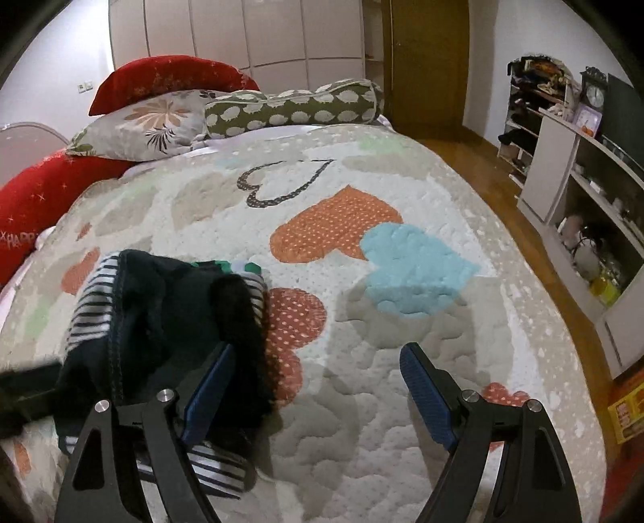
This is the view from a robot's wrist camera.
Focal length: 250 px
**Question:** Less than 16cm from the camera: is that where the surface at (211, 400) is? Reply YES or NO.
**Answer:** YES.

